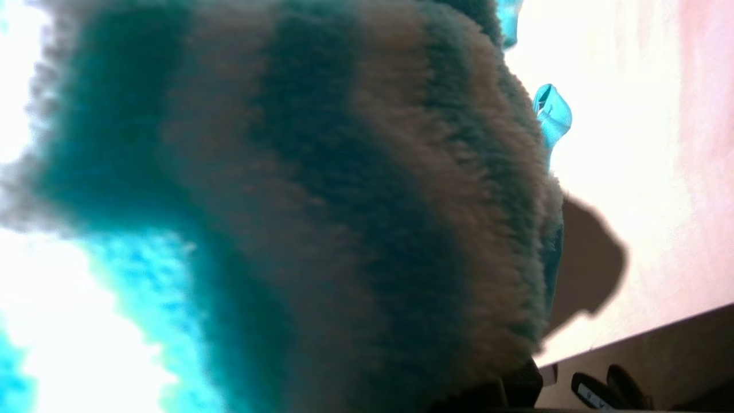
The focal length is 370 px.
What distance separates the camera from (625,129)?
14.9 centimetres

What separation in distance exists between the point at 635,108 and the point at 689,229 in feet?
0.21

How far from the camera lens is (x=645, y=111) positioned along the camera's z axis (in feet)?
0.48

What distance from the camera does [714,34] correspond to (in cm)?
14.1

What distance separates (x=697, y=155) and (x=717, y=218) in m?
0.03

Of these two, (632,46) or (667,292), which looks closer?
(632,46)

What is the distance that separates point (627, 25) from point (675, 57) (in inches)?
0.94

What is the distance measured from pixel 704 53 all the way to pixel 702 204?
0.208ft

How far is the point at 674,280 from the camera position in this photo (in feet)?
0.58

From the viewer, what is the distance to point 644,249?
170 mm

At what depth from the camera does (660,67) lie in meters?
0.14

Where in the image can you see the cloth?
(321, 217)

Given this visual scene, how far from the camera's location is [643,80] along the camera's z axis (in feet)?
0.47

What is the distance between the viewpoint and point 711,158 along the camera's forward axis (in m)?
0.16

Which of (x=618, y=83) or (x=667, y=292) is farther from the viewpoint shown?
(x=667, y=292)

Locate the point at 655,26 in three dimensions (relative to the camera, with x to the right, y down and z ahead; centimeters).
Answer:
(10.6, -6.8, 13.7)

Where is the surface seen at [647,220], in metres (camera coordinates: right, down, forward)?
(0.124, 0.004, 0.164)
